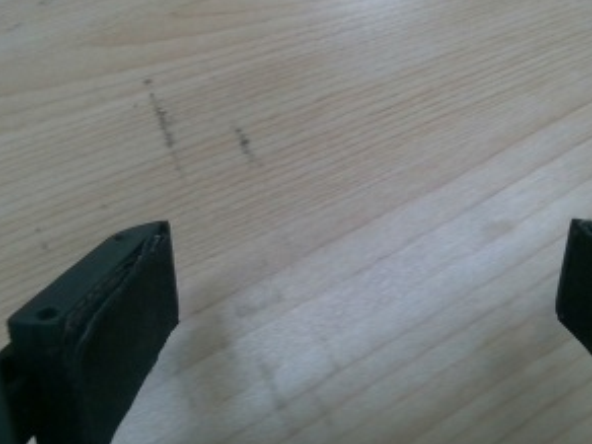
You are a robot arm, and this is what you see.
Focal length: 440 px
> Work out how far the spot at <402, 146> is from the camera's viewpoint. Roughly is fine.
~5 in.
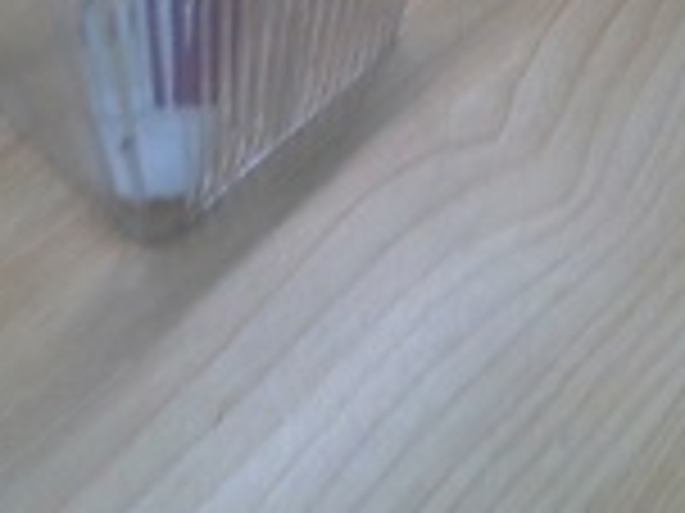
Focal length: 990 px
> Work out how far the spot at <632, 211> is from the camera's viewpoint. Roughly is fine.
~10 in.
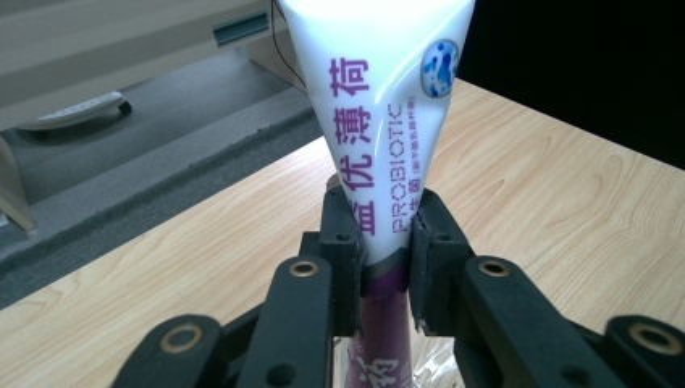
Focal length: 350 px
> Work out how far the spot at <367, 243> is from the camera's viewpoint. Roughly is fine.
~3 in.
